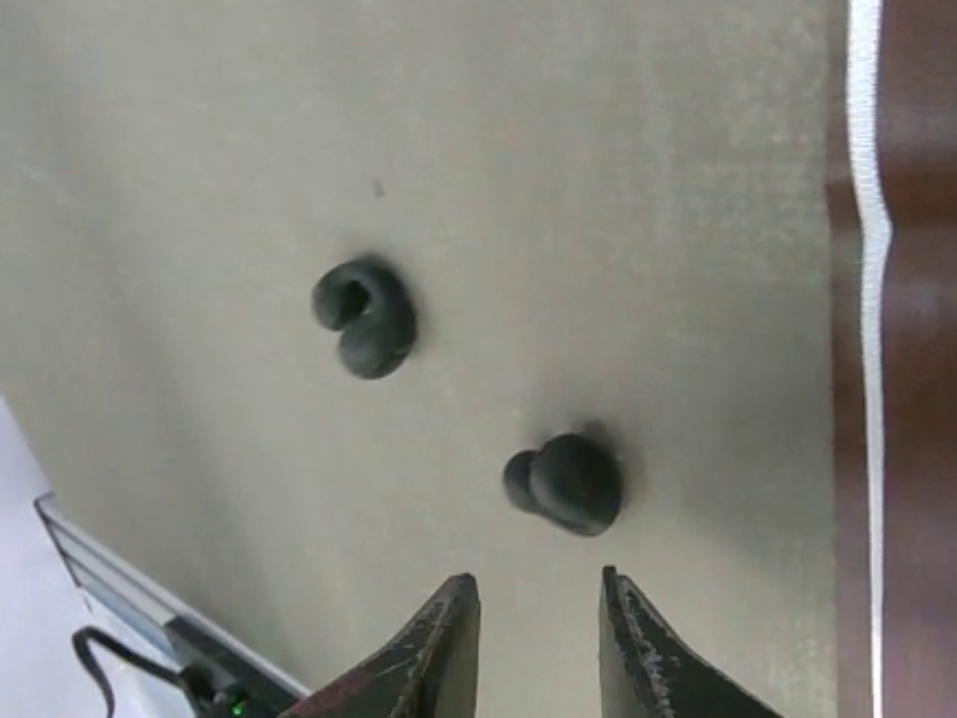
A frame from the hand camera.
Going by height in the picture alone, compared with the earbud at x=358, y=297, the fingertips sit lower.
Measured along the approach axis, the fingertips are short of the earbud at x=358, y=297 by 75 millimeters.
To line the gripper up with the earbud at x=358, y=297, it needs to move 42 millimeters to the left.
